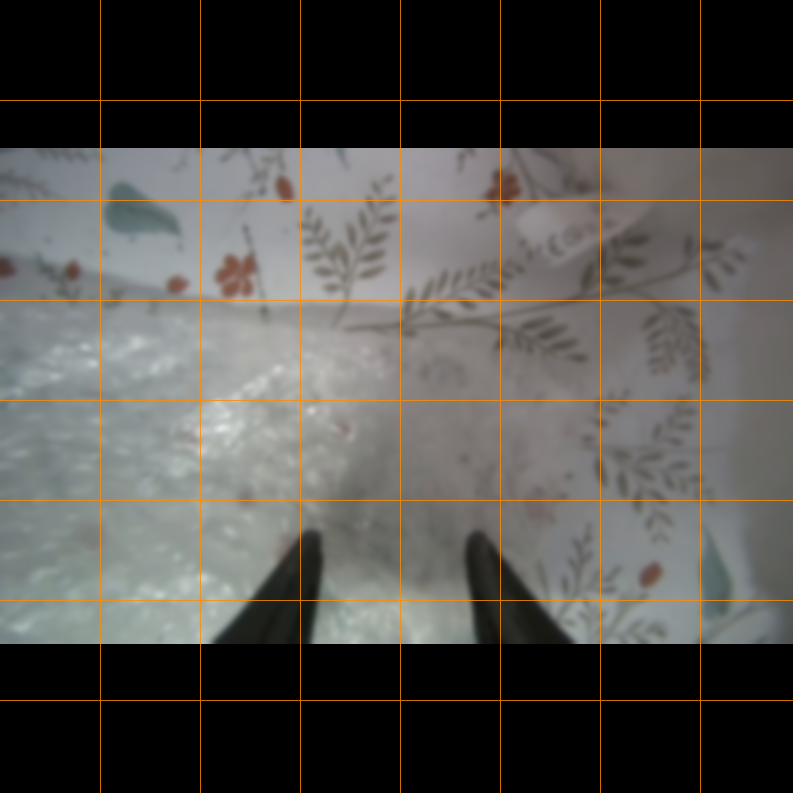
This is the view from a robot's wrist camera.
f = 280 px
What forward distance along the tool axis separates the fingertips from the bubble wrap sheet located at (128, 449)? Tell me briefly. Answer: 2.4 cm forward.
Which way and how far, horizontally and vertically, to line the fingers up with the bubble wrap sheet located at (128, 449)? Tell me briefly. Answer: Shift 10.5 cm left and 2.1 cm up.
